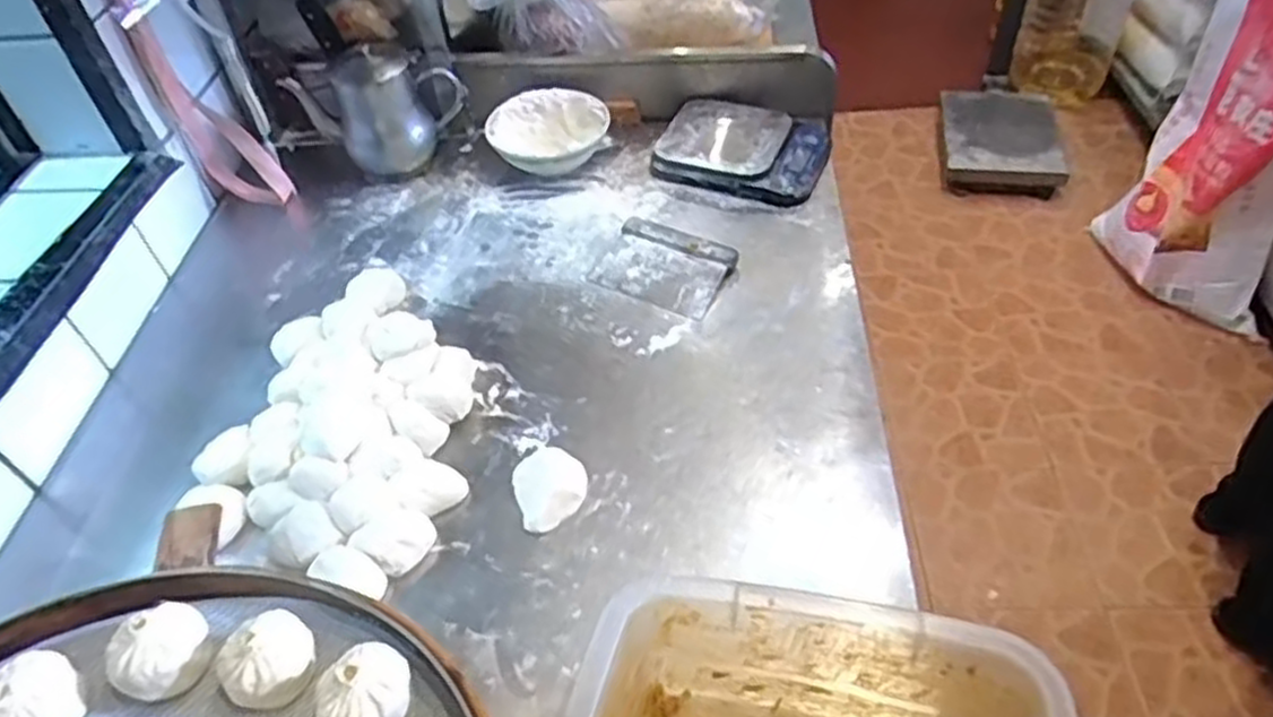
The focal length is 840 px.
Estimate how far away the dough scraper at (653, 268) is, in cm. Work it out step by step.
Endpoints: (605, 247), (721, 289)
Physical span: about 13.9 cm
Apparent span = sqrt((721 - 605)^2 + (289 - 247)^2) = 123 px
Depth = focal length * physical span / apparent span = 840 * 13.9 / 123 = 94.9 cm
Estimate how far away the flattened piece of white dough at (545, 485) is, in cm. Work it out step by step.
Endpoints: (545, 446), (545, 533)
Physical span: about 7.9 cm
Apparent span = 533 - 446 = 87 px
Depth = focal length * physical span / apparent span = 840 * 7.9 / 87 = 76.3 cm
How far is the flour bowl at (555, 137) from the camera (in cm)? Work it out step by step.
Endpoints: (483, 128), (609, 128)
Physical span: about 16.4 cm
Apparent span = 609 - 483 = 126 px
Depth = focal length * physical span / apparent span = 840 * 16.4 / 126 = 109.3 cm
